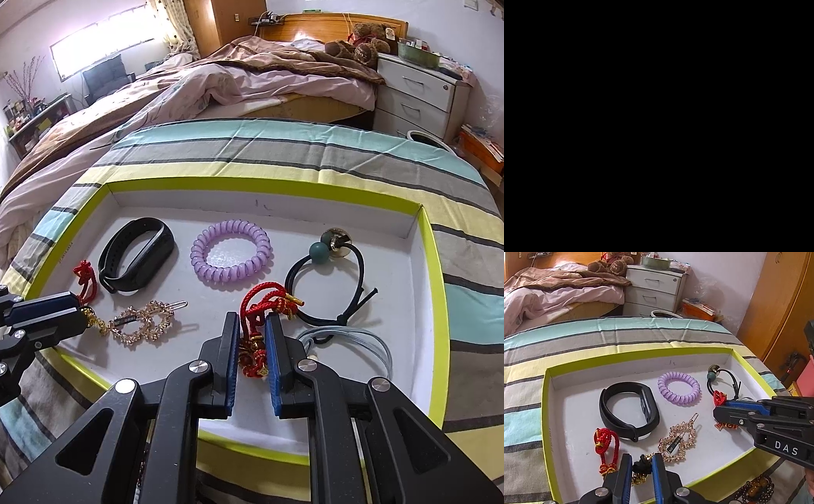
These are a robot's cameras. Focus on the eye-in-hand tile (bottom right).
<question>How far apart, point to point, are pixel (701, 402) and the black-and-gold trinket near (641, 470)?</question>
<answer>11.9 cm</answer>
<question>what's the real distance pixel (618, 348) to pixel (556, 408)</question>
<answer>13.9 cm</answer>
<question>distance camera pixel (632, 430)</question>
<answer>13.6 cm</answer>
